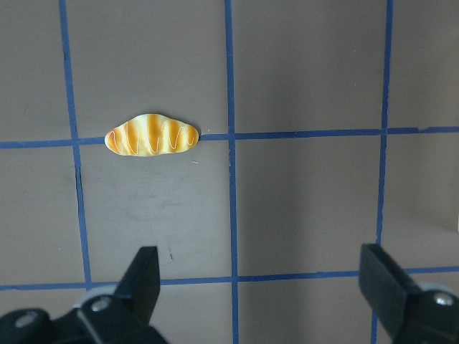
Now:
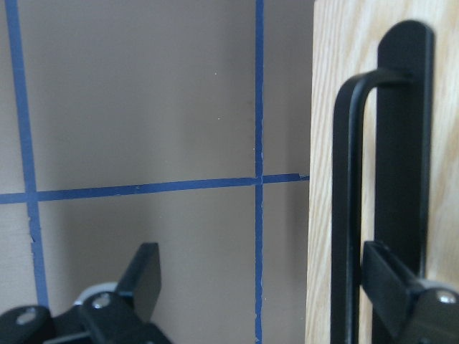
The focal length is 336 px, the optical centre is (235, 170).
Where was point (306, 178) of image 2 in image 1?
[424, 131]
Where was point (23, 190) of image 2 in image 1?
[227, 132]
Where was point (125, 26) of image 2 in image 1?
[294, 22]
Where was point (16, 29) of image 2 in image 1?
[229, 29]
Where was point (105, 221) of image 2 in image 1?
[273, 155]
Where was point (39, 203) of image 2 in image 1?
[235, 140]
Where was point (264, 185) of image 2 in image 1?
[388, 135]
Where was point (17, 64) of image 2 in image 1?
[228, 52]
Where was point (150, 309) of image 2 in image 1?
on the gripper
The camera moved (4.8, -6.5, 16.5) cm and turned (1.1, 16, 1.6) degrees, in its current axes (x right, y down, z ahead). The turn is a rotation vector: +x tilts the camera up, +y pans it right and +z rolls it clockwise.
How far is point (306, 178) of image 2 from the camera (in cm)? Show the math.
In image 1: (424, 131)
Lens distortion: small
Without the rotation = (424, 131) rotated by (-1.1, -16, -1.6) degrees = (314, 138)
Shift in y = 138 − 178 = -40 px
Pixels from centre = 138 − 170 = -32 px
Depth = (focal length × move down − pixels from centre × move ahead) / shift = (336 × (-6.5) − (-32) × 16.5) / (-40) = (-2184 − (-528)) / (-40) = -1656 / (-40) = 41.4 cm
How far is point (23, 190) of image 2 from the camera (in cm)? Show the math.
In image 1: (227, 132)
Lens distortion: small
Without the rotation = (227, 132) rotated by (-1.1, -16, -1.6) degrees = (129, 139)
Shift in x = 129 − 23 = 106 px
Pixels from centre = 129 − 235 = -106 px
Depth = (focal length × move right − pixels from centre × move ahead) / shift = (336 × 4.8 − (-106) × 16.5) / 106 = (1612.8 − (-1749)) / 106 = 3361.8 / 106 = 31.7 cm
